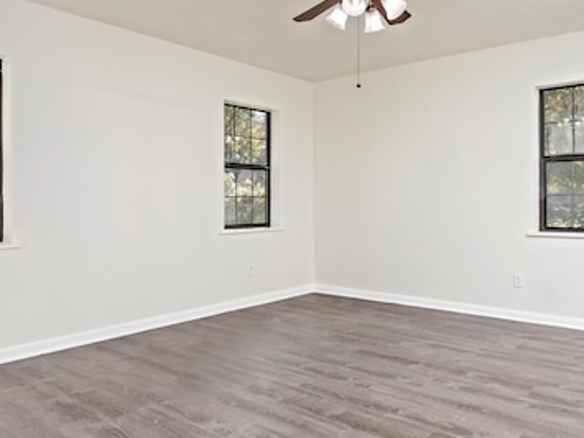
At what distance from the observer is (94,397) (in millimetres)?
3124

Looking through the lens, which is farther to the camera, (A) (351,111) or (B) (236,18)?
(A) (351,111)

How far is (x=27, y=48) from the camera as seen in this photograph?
157 inches

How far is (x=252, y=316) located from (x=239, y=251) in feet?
2.60

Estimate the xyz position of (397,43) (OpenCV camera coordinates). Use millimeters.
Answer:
(1000, -1655, 4800)

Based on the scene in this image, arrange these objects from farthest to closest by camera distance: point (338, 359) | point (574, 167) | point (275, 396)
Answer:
point (574, 167)
point (338, 359)
point (275, 396)

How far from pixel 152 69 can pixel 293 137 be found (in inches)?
78.8

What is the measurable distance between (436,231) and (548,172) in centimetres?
125

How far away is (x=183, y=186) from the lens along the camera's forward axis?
506cm

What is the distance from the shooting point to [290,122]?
6.22 meters

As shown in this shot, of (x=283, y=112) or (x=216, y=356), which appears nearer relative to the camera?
(x=216, y=356)

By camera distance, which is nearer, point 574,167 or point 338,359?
point 338,359

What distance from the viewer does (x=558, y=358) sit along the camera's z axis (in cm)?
366

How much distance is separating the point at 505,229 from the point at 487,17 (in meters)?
1.99

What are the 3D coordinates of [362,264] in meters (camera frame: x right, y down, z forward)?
(0.85, 0.54, 6.08)

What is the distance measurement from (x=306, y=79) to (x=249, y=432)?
469 cm

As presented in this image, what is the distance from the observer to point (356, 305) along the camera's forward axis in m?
5.69

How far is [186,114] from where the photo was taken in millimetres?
5077

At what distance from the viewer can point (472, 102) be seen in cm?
509

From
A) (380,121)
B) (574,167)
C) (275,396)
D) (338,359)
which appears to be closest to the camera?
(275,396)

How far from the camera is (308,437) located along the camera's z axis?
99.9 inches

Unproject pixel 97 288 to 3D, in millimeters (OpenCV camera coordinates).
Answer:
(-1625, 588, 4440)

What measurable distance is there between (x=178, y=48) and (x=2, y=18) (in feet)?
5.01
